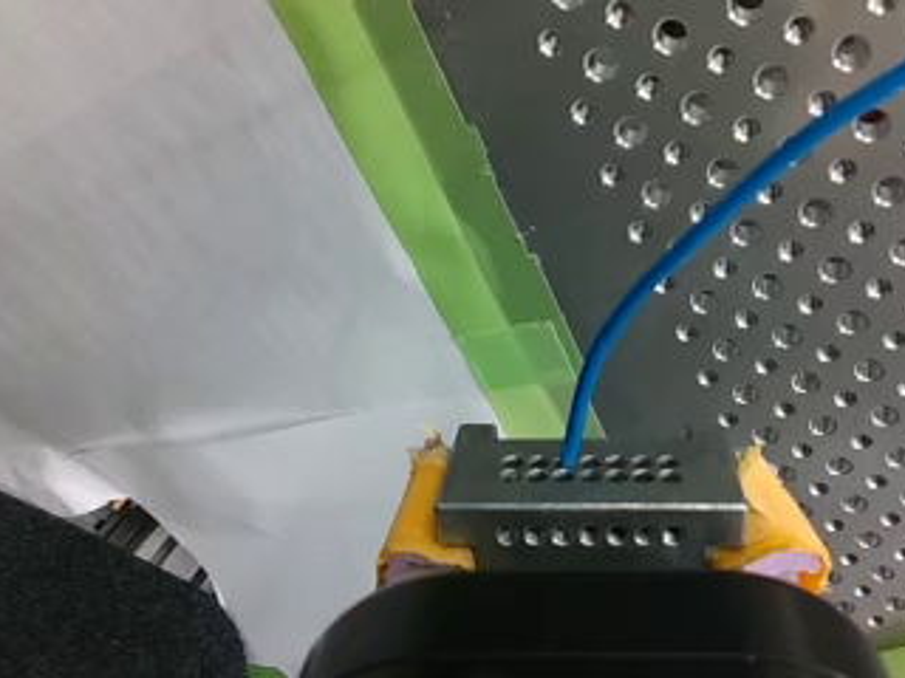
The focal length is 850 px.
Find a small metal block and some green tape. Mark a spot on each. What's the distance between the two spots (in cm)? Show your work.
Small metal block: pixel (634, 512), depth ≈ 11.0 cm
Green tape: pixel (414, 148), depth ≈ 25.7 cm
Offset in the image plane ≈ 10.1 cm
Depth offset = 25.7 − 11.0 = 14.7 cm
Total distance = √(offset in the image plane² + depth offset²) = √(10.1² + 14.7²) = 17.8 cm
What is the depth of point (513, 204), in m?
0.263
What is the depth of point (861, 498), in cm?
31.3
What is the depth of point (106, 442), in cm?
43.5
